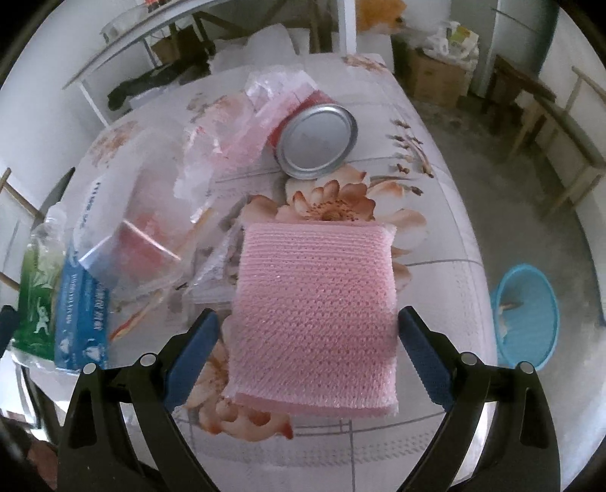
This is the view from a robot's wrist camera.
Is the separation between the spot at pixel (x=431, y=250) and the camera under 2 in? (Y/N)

N

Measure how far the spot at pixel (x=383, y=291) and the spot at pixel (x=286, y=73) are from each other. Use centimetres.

Close to 14.7 cm.

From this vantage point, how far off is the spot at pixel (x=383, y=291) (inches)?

4.1 in or so.

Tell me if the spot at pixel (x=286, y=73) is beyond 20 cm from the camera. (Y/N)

N

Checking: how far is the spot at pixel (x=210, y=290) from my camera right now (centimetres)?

The camera is 14.9 cm from the spot at pixel (x=210, y=290).

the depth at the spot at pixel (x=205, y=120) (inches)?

Roughly 5.6 in from the viewpoint.

